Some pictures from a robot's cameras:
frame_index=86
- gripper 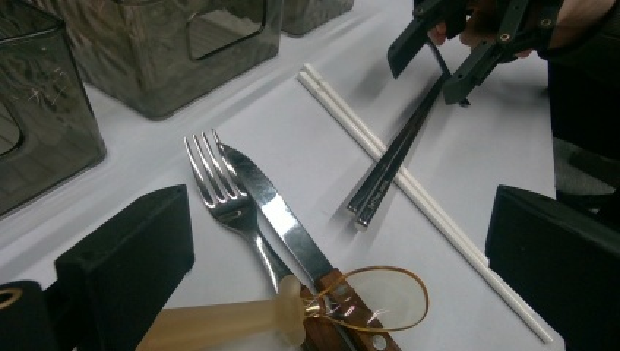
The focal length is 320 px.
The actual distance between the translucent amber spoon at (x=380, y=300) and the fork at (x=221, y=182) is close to 4.2 in.
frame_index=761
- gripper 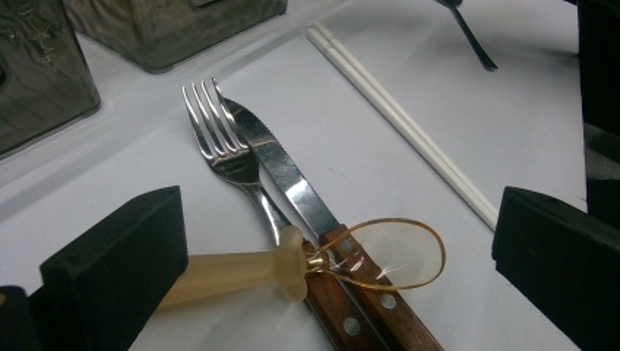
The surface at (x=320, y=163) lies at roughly 6.8 in from the camera.
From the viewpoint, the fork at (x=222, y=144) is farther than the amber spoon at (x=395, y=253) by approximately 0.9 in.
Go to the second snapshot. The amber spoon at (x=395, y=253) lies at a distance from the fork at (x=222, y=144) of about 4.0 in.
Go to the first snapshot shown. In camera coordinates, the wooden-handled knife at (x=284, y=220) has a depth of 6.7 in.
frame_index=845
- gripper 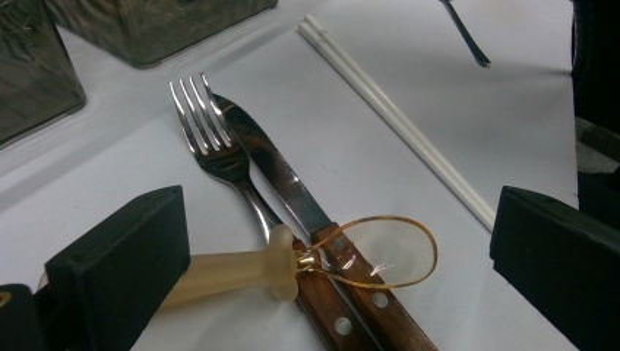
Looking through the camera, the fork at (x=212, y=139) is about 6.4 in away.
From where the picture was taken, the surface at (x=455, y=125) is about 8.3 in away.
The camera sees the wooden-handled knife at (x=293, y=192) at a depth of 5.8 in.
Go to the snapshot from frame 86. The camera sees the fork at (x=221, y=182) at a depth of 7.2 in.
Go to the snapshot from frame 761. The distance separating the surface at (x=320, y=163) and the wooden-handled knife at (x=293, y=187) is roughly 1.1 in.
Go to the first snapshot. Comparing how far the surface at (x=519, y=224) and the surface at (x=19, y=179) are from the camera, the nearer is the surface at (x=519, y=224).
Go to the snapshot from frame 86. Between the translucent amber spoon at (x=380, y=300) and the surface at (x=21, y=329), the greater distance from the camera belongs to the translucent amber spoon at (x=380, y=300).
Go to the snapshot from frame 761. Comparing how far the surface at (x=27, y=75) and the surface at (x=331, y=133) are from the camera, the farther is the surface at (x=331, y=133).
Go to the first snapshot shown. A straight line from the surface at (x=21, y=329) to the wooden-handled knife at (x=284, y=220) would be 5.1 in long.
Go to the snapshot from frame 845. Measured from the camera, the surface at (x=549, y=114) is 9.5 in away.
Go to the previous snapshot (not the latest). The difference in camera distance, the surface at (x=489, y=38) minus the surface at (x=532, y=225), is 9.8 in.
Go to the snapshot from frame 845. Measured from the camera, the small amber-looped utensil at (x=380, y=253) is 5.5 in away.
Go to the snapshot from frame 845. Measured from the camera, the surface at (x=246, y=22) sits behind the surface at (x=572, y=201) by 2.8 in.
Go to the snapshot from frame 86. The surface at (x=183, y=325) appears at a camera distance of 4.5 in.
